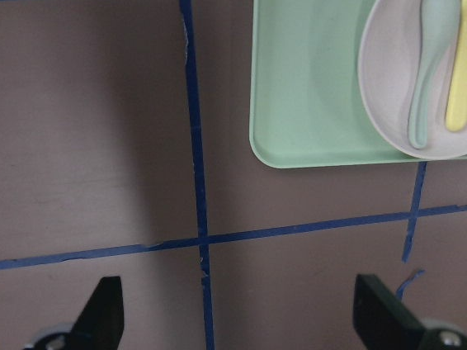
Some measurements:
* **the plate at (390,43) relative offset (hand frame) (inches):** right: 6, up: 5, forward: 9
